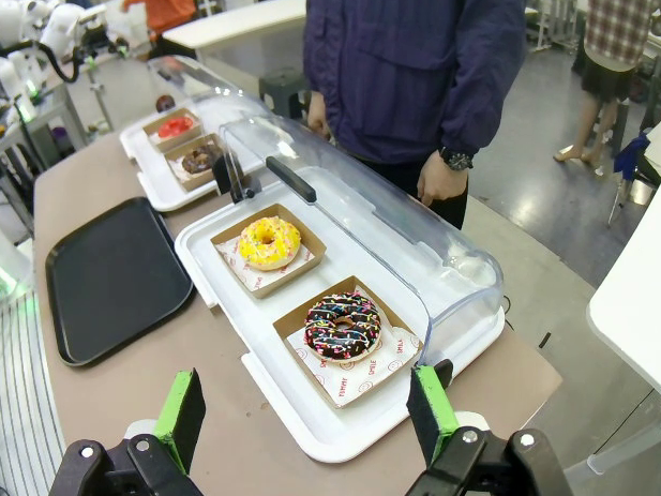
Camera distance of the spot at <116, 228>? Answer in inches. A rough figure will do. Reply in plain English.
Seen from the camera, the spot at <116, 228> lies at a depth of 27 inches.
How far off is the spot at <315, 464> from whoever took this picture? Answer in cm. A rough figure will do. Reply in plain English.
In camera coordinates, the spot at <315, 464> has a depth of 38 centimetres.
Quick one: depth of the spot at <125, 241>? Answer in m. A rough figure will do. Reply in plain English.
In this image, the depth of the spot at <125, 241> is roughly 0.66 metres.
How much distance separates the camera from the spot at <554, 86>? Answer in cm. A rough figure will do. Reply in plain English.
In camera coordinates, the spot at <554, 86> has a depth of 286 centimetres.
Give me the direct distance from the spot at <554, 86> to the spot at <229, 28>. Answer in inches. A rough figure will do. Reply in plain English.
The distance from the spot at <554, 86> to the spot at <229, 28> is 111 inches.
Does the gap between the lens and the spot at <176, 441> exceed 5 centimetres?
Yes.
